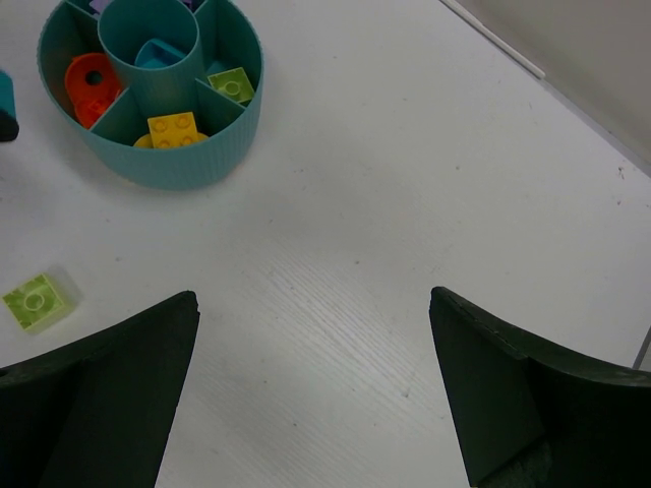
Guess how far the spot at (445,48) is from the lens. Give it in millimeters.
460 millimeters from the camera.
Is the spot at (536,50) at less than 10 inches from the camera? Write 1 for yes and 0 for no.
0
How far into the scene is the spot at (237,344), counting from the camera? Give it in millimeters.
The camera is 331 millimeters from the spot at (237,344).
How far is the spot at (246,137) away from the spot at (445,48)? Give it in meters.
That's roughly 0.282 meters.
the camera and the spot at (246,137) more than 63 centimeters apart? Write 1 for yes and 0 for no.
0
